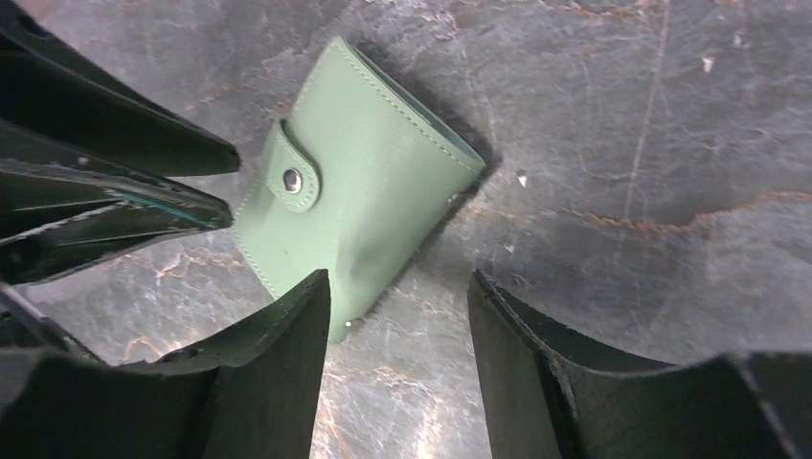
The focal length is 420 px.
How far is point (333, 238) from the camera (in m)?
0.158
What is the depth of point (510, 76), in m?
0.134
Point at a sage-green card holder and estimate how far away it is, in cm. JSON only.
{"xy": [368, 166], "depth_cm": 14.2}
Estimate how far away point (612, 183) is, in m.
0.124
